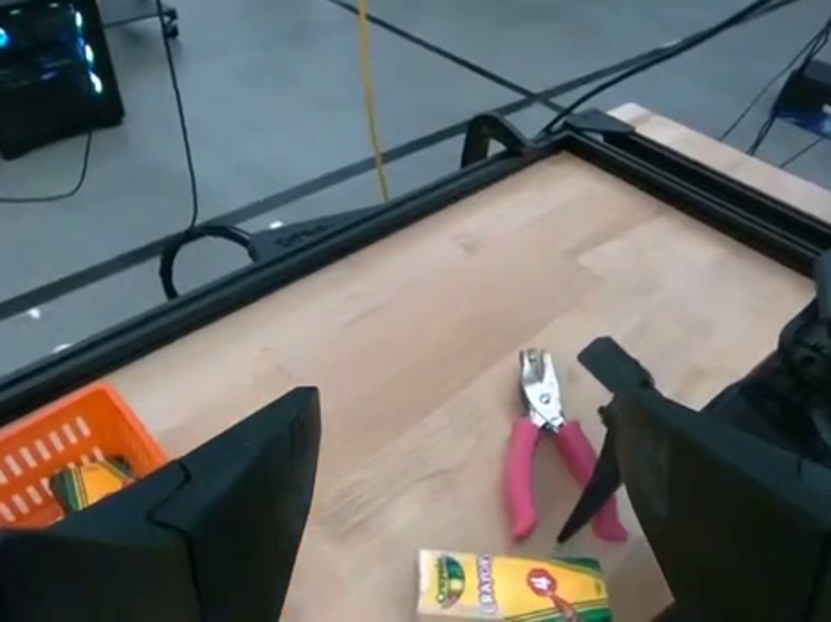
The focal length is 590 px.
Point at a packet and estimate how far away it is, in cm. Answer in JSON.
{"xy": [512, 585], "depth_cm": 29.0}
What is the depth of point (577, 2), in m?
3.888
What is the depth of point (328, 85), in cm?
270.1
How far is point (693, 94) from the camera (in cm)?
293.3
